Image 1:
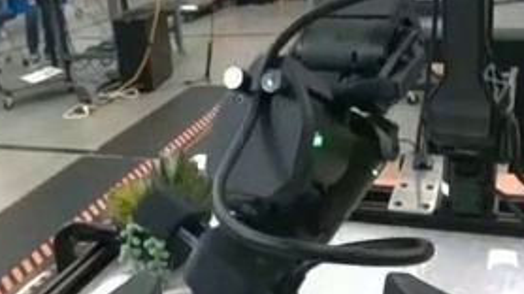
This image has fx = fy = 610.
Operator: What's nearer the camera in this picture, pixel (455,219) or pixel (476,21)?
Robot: Pixel (476,21)
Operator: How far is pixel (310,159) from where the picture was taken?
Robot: 339 millimeters
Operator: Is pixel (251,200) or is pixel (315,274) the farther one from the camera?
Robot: Pixel (315,274)
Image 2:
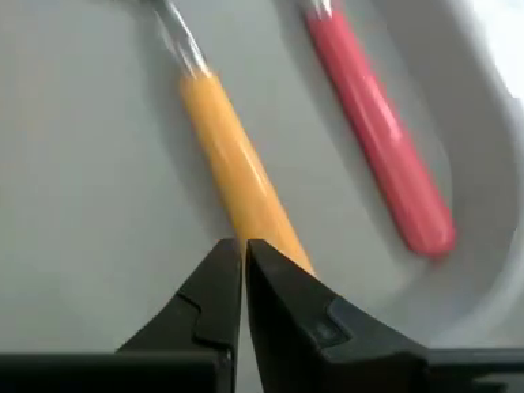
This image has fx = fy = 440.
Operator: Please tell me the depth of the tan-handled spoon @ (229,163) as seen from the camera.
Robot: 163 millimeters
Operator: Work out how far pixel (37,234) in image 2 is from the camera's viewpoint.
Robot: 142 millimeters
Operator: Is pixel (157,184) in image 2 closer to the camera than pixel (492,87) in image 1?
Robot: Yes
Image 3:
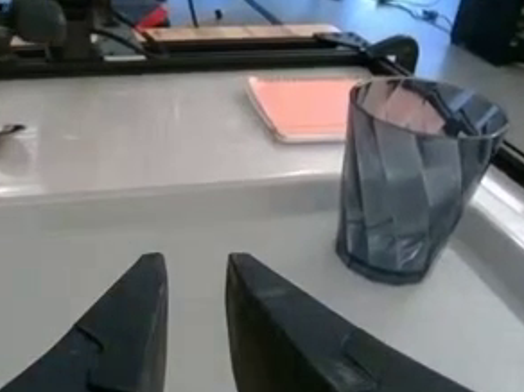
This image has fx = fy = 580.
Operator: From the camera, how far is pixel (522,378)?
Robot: 346 millimeters
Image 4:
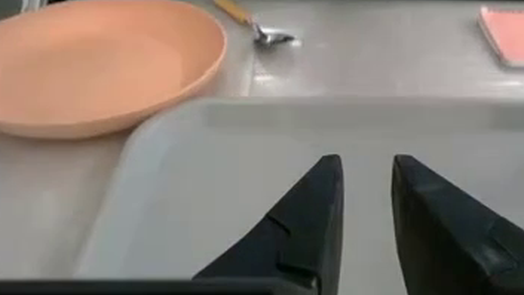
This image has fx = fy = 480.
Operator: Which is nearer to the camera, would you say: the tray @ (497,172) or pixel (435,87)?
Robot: The tray @ (497,172)
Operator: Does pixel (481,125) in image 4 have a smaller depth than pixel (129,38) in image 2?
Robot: No
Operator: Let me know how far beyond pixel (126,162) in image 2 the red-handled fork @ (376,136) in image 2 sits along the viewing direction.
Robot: 31 millimeters
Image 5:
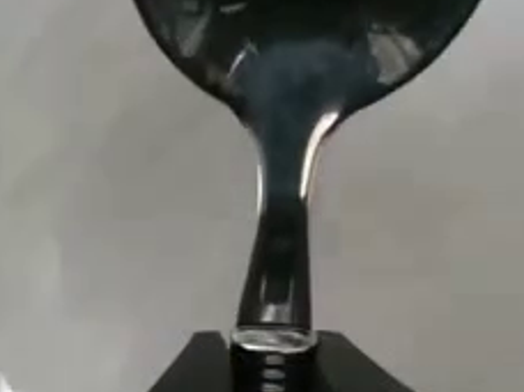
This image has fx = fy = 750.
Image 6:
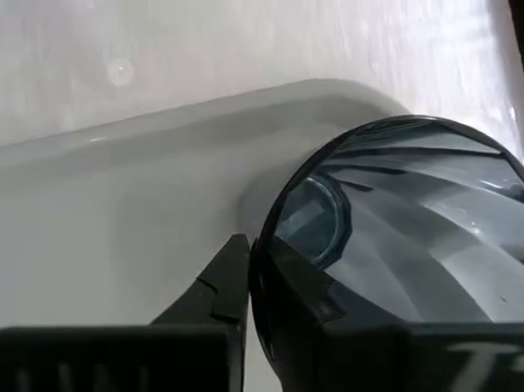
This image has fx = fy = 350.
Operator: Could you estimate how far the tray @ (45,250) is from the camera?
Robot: 188 millimeters
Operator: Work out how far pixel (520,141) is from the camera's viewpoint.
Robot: 241 millimeters
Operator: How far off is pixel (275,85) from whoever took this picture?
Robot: 209 millimeters
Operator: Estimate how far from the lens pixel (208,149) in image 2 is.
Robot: 164 millimeters
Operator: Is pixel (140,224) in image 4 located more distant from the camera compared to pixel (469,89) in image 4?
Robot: No
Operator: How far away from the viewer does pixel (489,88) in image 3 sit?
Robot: 2986 millimeters
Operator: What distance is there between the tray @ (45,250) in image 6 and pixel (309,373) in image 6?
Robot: 179 millimeters
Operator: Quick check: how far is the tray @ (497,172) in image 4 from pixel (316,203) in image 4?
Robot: 332 millimeters
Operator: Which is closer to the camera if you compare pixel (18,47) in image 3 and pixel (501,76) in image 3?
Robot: Pixel (18,47) in image 3
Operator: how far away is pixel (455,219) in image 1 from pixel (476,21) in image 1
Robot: 317 millimeters
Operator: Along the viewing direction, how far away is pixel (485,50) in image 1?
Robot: 610 millimeters
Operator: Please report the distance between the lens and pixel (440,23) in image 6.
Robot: 228 millimeters
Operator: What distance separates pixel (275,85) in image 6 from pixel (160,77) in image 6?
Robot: 66 millimeters
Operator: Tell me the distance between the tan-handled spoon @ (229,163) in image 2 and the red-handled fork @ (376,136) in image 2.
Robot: 64 millimeters
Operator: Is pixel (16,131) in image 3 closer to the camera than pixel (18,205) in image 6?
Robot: No
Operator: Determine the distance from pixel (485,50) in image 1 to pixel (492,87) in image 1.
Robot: 44 millimeters
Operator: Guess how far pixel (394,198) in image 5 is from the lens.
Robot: 146 millimeters
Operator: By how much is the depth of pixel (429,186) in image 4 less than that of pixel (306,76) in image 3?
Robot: 613 millimeters
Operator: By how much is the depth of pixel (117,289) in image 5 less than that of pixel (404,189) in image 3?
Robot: 211 millimeters
